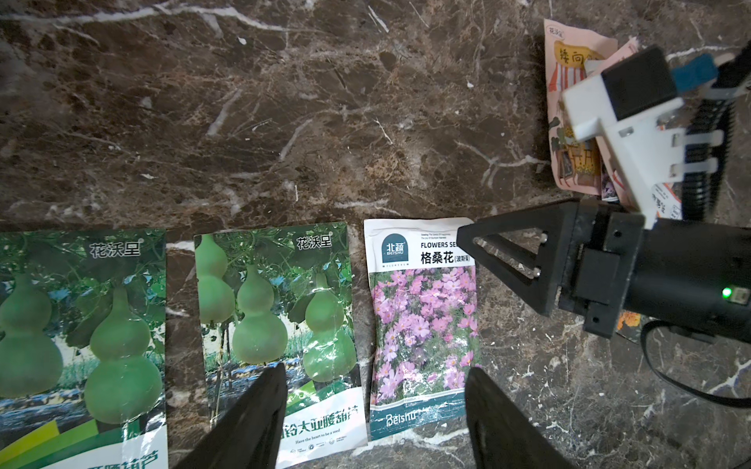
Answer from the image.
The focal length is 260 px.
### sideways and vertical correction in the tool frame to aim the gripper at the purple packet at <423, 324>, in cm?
right 4.6 cm, down 8.6 cm

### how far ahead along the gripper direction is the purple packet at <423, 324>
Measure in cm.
approximately 11.4 cm

